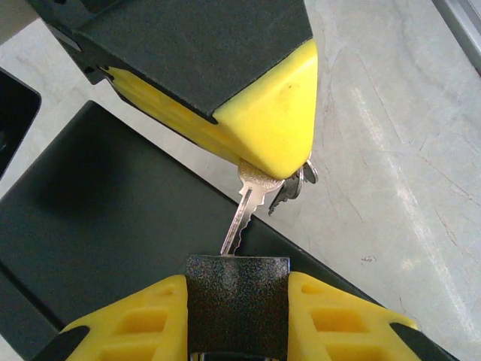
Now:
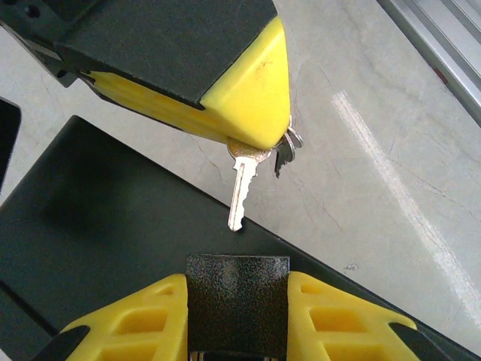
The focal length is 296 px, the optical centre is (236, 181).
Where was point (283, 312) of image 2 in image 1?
on the gripper
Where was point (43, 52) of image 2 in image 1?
moved
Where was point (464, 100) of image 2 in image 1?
out of view
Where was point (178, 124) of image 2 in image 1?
moved
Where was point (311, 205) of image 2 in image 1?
[335, 194]
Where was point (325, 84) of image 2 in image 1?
[362, 73]
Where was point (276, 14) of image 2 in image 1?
moved
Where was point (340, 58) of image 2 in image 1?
[380, 47]
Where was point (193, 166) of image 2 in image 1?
hidden
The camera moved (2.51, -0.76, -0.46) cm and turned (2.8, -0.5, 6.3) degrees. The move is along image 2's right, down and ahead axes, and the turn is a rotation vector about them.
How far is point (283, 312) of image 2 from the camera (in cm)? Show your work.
Match in image 1: it moves with the camera, so can't triangulate
Depth ≈ 8.1 cm
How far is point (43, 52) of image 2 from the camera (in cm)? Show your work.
Match in image 1: it moved, so can't triangulate
Depth ≈ 8.3 cm
